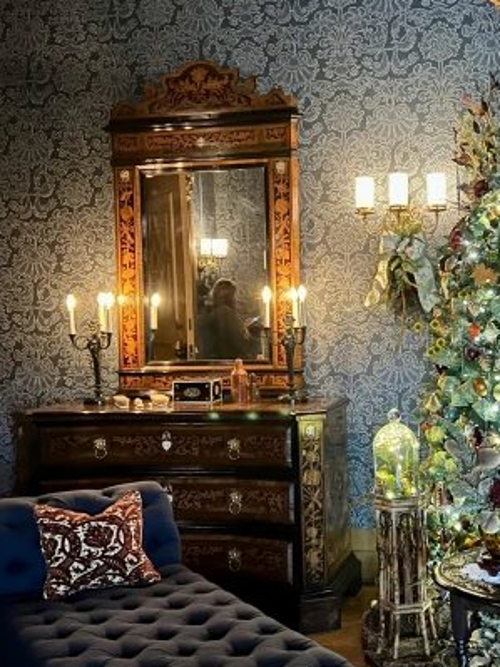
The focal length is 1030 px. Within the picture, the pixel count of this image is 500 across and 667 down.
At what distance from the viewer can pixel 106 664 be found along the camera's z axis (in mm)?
3507

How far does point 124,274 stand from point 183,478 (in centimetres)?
153

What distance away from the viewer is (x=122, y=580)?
173 inches

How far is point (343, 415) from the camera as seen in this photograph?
620 cm

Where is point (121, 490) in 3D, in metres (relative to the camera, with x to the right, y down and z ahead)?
(-0.57, 0.71, 4.73)

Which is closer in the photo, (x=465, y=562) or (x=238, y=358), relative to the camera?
(x=465, y=562)

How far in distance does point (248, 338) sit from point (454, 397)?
2.01m

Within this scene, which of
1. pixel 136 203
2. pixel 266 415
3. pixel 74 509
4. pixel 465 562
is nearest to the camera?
pixel 465 562

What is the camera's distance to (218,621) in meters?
3.83

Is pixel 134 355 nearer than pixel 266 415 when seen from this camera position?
No

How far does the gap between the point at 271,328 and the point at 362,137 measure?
4.26 ft

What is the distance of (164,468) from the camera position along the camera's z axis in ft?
19.5

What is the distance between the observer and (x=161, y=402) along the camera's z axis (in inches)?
246

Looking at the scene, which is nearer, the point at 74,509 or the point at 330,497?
the point at 74,509

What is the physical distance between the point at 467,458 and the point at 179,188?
109 inches

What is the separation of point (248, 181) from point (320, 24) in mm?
1068

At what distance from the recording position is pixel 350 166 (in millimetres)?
6300

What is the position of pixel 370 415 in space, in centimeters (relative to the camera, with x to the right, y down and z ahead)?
(74, 50, 633)

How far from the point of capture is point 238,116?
640 cm

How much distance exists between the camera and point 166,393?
21.5 ft

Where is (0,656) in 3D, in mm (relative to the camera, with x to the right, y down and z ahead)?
(-953, 1239, 4098)

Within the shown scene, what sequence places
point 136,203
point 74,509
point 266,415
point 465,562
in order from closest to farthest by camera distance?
point 465,562, point 74,509, point 266,415, point 136,203

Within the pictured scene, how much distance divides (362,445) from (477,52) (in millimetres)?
2476
